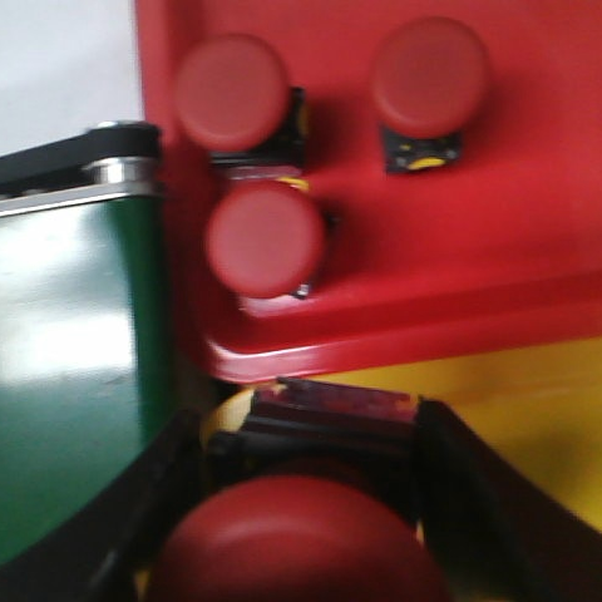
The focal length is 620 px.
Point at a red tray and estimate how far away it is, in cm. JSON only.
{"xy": [566, 231], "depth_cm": 26.1}
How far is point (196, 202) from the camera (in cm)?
25.2
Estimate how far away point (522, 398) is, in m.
0.261
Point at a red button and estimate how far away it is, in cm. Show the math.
Position in the image: (231, 84)
Edges: (232, 34), (232, 151)
Size in pixels = 151 - 34 = 117 px
Physical size ≈ 3.7 cm
Distance = focal length × physical size / size in pixels = 620 × 3.7 / 117 = 19.6 cm
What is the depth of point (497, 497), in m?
0.075
